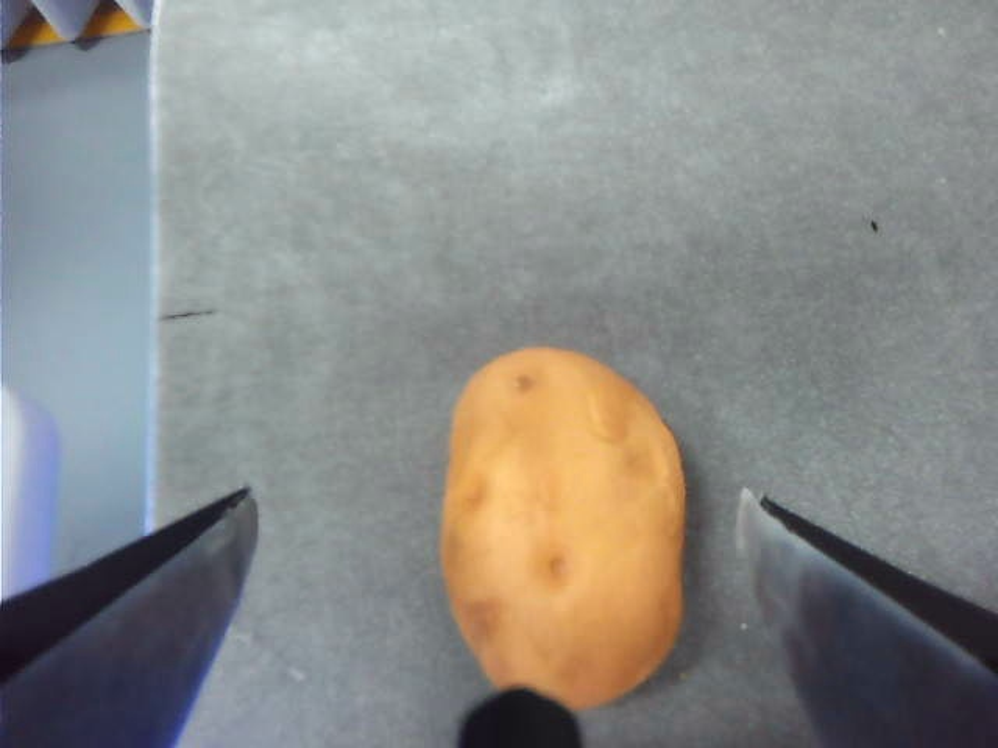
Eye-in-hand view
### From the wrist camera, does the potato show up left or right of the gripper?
right

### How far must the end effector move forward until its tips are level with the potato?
approximately 0.015 m

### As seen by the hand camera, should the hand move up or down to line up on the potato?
down

